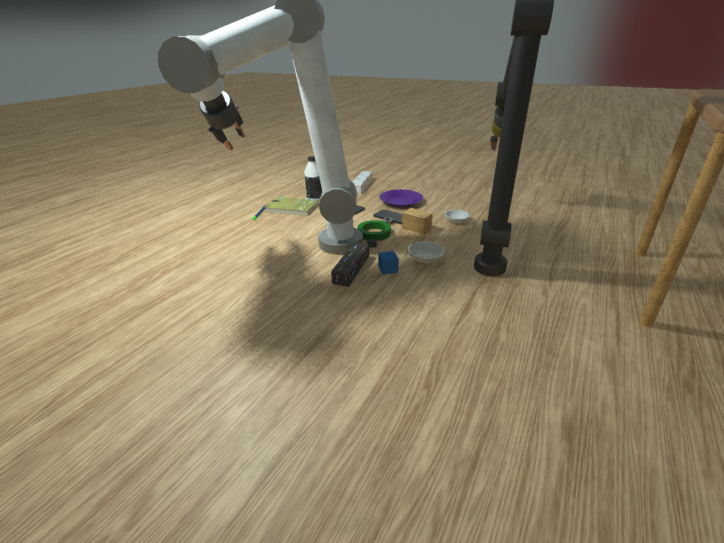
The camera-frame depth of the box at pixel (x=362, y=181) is 1.7 meters.
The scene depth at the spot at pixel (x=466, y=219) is 1.4 meters.
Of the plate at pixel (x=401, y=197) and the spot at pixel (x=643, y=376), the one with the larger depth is the plate at pixel (x=401, y=197).
